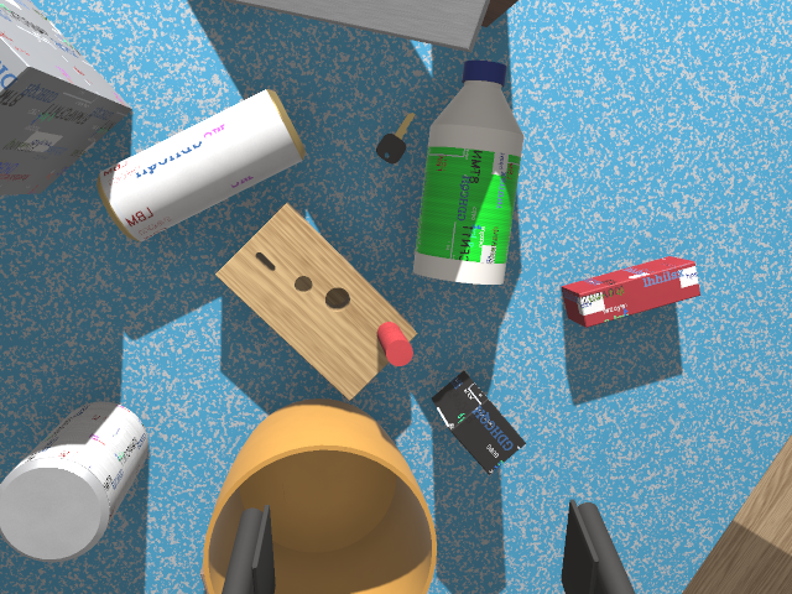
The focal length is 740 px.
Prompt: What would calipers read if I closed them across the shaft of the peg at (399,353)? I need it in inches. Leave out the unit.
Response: 0.7

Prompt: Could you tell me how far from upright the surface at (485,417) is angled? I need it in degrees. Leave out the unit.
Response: 90

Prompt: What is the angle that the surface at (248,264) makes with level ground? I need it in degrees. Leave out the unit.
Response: 0

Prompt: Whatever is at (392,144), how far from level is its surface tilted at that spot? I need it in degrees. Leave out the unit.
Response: 1

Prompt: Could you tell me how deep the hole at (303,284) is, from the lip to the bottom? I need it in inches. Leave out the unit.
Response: 0.4

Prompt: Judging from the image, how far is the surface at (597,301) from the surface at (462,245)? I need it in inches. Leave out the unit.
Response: 4.7

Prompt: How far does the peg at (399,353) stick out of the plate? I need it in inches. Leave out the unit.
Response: 2.4

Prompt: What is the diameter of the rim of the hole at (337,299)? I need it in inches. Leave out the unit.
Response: 0.7

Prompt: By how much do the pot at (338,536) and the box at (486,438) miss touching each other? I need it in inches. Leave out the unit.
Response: 1.5

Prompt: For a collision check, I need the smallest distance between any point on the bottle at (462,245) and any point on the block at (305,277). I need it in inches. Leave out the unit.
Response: 1.1

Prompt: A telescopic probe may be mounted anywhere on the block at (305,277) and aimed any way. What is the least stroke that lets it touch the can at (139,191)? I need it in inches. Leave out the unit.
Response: 0.8

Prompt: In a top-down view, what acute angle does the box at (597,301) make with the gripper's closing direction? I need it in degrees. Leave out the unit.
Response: 14

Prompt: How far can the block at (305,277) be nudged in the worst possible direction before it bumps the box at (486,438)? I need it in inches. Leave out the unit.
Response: 2.2

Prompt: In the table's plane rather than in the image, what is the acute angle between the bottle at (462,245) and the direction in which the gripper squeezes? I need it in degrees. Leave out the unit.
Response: 83

